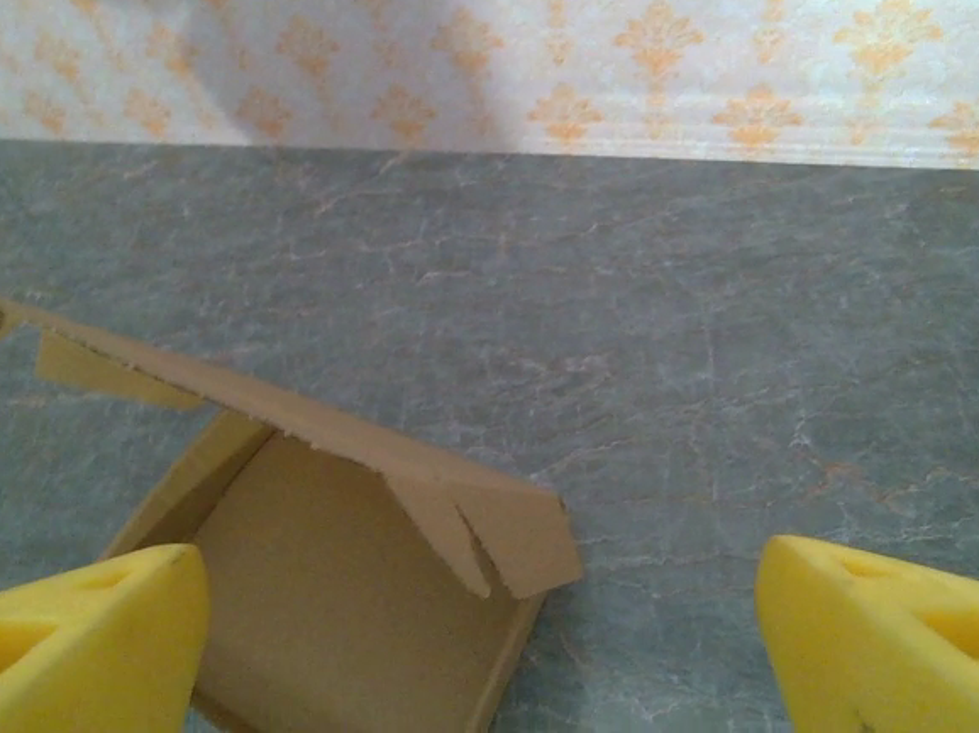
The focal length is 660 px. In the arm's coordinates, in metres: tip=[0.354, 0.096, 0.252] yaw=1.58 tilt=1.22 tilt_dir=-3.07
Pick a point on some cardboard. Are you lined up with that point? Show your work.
Cardboard: pixel (385, 567)
Spot straight below the gripper: below the image
Offset right in the image ≈ -0.086 m
Offset up in the image ≈ 0.104 m
Image right, in the arm's axes = (cos(yaw), sin(yaw)) = (cos(1.58), sin(1.58)) = (-0.009, 1.000)
Image up, in the arm's axes = (-sin(yaw), cos(yaw)) = (-1.000, -0.009)
Move = offset right · image right + offset up · image up = -0.086 · (-0.009, 1.000) + 0.104 · (-1.000, -0.009) = (-0.103, -0.087) m
Goal = tip + move = (0.354, 0.096) + (-0.103, -0.087) = (0.251, 0.009) m
Length of the move = √((-0.103)² + (-0.087)²) = 0.135 m
Lined up (within 0.02 m)? 0.135 ≥ 0.02, so no
